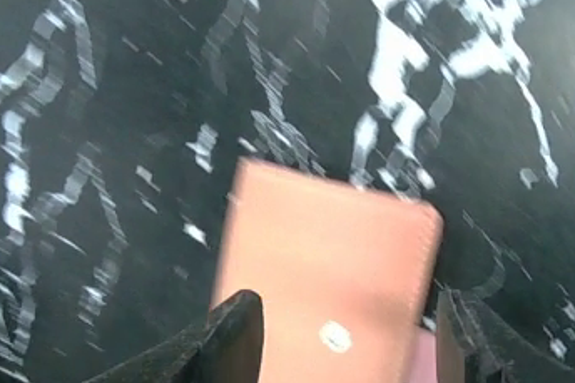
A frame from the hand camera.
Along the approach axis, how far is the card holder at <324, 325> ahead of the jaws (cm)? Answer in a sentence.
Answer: To be level with the card holder at <324, 325>, the gripper must still advance 3.8 cm.
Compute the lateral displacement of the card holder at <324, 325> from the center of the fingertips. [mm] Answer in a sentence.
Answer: I need to move sideways to line up with the card holder at <324, 325>, and the move is 12 mm left.
